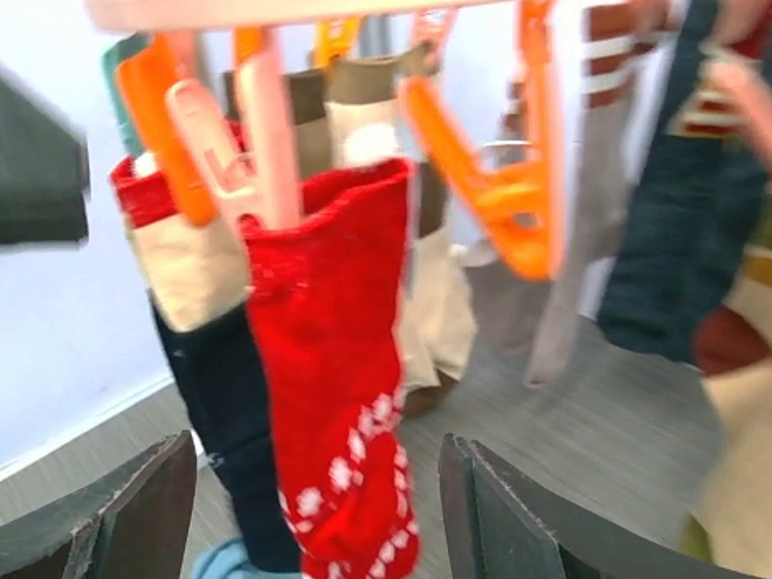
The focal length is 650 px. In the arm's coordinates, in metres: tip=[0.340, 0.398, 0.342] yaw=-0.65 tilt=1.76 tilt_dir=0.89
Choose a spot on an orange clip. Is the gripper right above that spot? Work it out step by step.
Orange clip: at (149, 73)
Where the gripper would land: below the picture
Offset right in the picture: about -0.045 m
Offset up in the picture: about 0.105 m
Picture right, in the arm's axes = (cos(yaw), sin(yaw)) = (cos(-0.65), sin(-0.65)) = (0.796, -0.605)
Picture up, in the arm's axes = (-sin(yaw), cos(yaw)) = (0.605, 0.796)
Move = offset right * picture right + offset up * picture up = -0.045 * (0.796, -0.605) + 0.105 * (0.605, 0.796) = (0.028, 0.111) m
Target = tip + move = (0.340, 0.398) + (0.028, 0.111) = (0.368, 0.509) m
Length of the move = sqrt(0.028^2 + 0.111^2) = 0.114 m
Lined up (within 0.02 m)? 0.114 >= 0.02, so no
